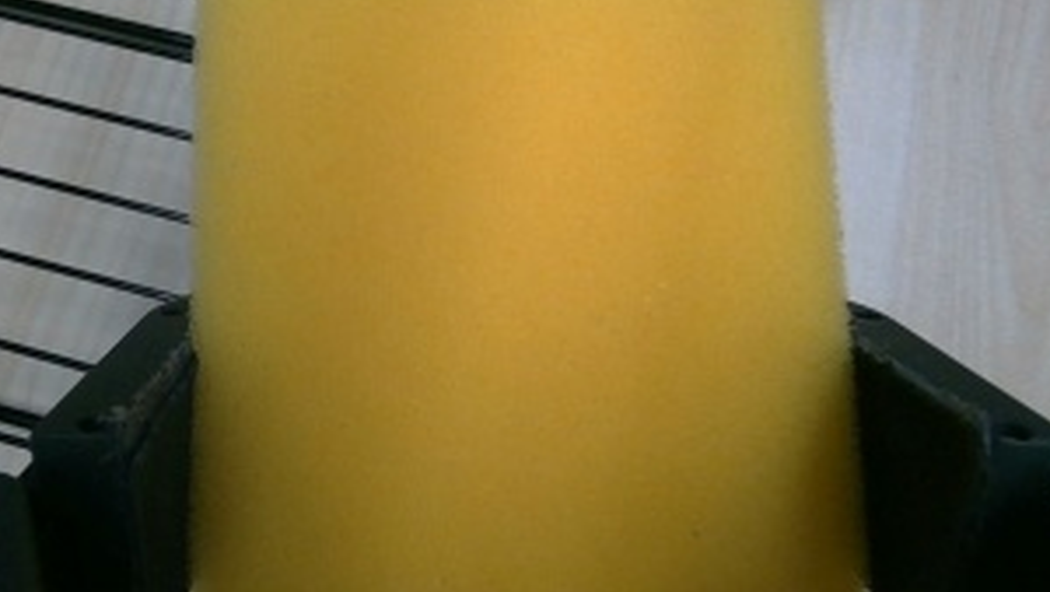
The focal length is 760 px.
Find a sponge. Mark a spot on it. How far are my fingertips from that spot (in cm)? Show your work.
Where the fingertips would meet: at (506, 338), depth ≈ 11.4 cm
Sponge: at (512, 306), depth ≈ 7.5 cm
Ahead = object depth - fingertip depth = 7.5 - 11.4 = -3.9 cm
Right of the fingertips ≈ -0.3 cm
Down from the fingertips ≈ -0.6 cm
Total distance = √(ahead² + right² + down²) = √((-3.9)² + (-0.3)² + (-0.6)²) = 4.0 cm
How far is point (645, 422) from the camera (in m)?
0.07
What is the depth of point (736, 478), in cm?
7.4
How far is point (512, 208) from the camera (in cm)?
7.5
